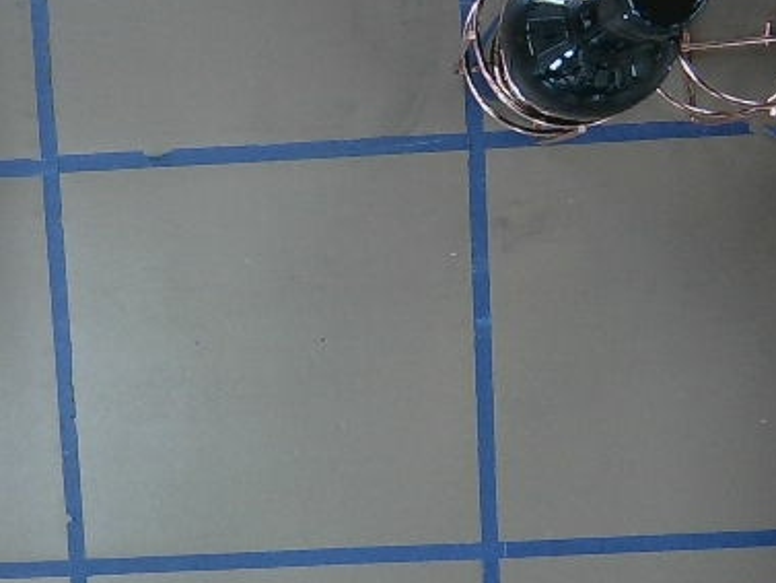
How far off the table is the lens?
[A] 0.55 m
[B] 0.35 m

A

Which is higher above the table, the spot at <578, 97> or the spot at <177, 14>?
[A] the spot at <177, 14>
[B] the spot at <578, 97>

B

